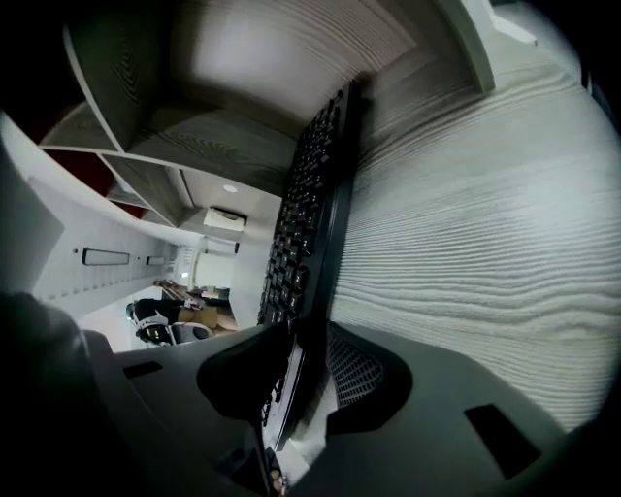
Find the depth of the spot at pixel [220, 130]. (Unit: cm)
About 17.4 cm.
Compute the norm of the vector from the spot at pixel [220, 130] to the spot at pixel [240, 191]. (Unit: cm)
About 35.3 cm.
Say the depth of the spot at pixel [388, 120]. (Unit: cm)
About 10.1 cm.
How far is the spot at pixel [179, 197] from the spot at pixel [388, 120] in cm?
About 79.8 cm.
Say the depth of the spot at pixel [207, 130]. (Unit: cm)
About 16.2 cm.
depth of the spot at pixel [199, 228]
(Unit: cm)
About 66.5 cm.
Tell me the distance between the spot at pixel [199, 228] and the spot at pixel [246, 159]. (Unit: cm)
About 67.5 cm.
